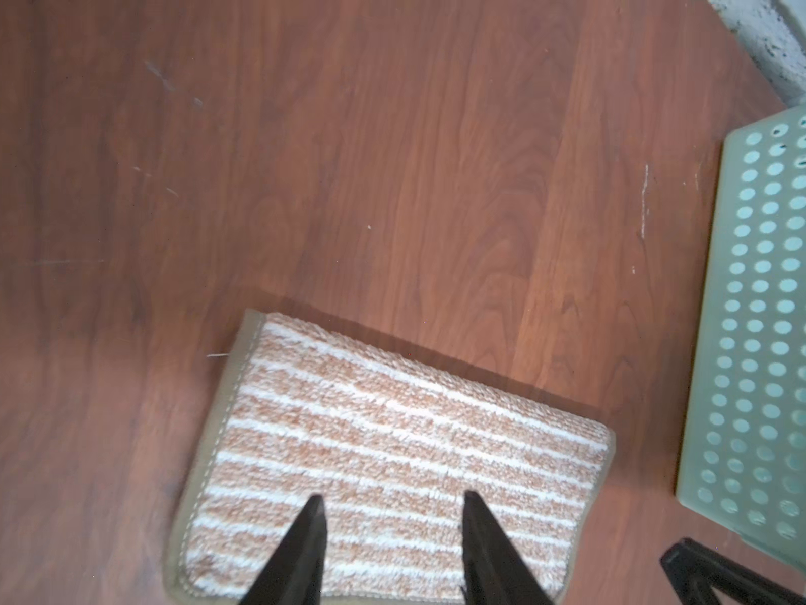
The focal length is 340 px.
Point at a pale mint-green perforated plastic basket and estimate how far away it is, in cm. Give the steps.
Location: (785, 437)
Opposite edges: (782, 112), (782, 559)
Size in pixels = 559 - 112 = 447 px
Physical size ~ 30.8 cm
Depth = focal length * physical size / size in pixels = 340 * 30.8 / 447 = 23.4 cm
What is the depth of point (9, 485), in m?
0.119
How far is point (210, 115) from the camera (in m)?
0.139
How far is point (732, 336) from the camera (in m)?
0.272
